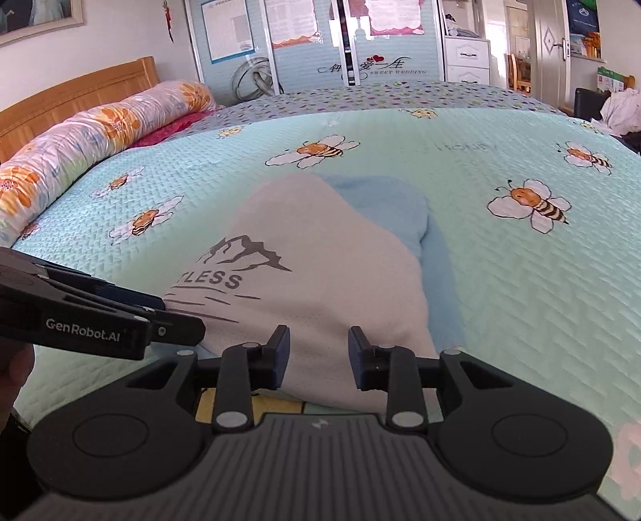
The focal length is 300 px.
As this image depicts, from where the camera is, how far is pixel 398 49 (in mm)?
1809

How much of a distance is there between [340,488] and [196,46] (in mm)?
2927

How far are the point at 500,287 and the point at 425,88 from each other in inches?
47.10

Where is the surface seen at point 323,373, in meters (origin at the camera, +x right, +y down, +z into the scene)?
(0.000, 0.065, 0.167)

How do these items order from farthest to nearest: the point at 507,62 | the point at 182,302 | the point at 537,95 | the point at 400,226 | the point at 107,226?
the point at 507,62, the point at 537,95, the point at 107,226, the point at 400,226, the point at 182,302

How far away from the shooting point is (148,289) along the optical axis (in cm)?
28.1

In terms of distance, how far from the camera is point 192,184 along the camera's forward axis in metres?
0.52

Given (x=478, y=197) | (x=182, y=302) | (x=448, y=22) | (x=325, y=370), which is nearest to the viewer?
(x=325, y=370)

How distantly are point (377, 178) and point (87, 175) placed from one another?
3.370 feet

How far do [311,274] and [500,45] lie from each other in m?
4.87

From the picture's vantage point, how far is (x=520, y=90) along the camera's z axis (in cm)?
312.0

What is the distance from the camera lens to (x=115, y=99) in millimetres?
1193

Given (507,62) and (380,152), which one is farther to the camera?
(507,62)

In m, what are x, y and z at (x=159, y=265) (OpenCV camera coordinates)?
(-0.190, 0.004, 0.313)

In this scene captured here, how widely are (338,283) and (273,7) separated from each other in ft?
8.44

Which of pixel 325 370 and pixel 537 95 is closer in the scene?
pixel 325 370

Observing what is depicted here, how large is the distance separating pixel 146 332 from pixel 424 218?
0.833 ft

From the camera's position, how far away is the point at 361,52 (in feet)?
6.18

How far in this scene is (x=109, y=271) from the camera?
0.33 metres

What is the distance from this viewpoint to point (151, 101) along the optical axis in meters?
1.03

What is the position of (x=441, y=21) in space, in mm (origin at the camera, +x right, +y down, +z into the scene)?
(898, -1821, 1576)

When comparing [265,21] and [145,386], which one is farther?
[265,21]

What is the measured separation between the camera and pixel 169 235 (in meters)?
0.37
